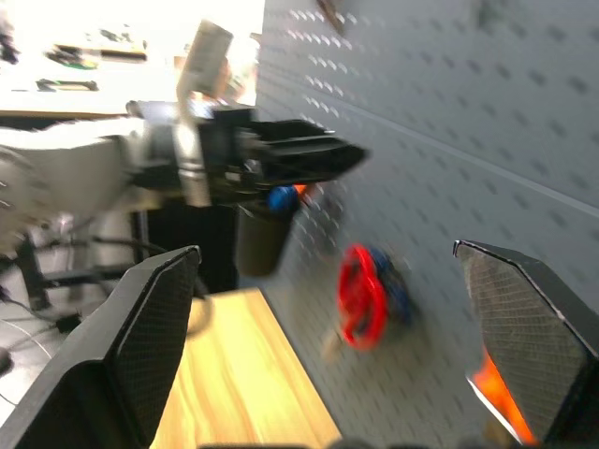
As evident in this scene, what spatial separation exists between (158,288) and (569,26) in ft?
0.788

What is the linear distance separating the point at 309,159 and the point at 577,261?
0.167 meters

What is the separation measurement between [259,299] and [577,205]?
548 millimetres

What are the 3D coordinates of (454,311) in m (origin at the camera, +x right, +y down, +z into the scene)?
(0.122, 0.066, 0.283)

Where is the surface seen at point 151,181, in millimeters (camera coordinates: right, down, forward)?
(-89, -27, 227)

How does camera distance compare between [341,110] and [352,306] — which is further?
[341,110]

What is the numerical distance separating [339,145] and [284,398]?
0.379 metres

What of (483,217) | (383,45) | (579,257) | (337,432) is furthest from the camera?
(337,432)

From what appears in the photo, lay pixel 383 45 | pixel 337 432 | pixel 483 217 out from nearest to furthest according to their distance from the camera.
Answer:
pixel 483 217, pixel 383 45, pixel 337 432

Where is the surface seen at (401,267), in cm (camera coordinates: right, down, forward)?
(9.5, 3.8, 33.5)

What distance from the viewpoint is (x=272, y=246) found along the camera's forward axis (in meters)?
0.442

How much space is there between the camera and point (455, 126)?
264 mm

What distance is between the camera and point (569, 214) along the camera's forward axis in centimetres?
20.4

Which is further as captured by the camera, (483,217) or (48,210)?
(483,217)

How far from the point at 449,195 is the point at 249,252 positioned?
0.817ft

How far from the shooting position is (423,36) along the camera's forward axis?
28.0 cm

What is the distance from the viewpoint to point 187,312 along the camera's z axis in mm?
94

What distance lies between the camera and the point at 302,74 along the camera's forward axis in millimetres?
466

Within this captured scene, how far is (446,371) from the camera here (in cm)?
29.5

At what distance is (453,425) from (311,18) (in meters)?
0.435

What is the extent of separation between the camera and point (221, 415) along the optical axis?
46.7 cm

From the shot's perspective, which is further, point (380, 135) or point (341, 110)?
point (341, 110)

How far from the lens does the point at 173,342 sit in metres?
0.084
